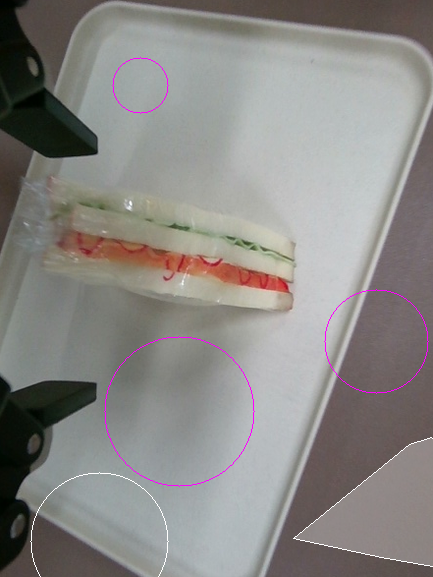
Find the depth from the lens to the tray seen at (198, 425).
256mm
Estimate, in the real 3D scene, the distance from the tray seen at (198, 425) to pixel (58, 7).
352mm
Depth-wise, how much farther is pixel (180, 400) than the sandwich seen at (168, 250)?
61mm
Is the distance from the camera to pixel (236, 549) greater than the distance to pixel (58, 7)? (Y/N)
N
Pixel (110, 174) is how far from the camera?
293mm
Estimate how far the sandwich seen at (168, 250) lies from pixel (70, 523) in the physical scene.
221mm
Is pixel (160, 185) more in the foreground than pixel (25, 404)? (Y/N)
N
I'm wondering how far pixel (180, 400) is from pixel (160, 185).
155mm
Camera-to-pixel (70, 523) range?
273mm
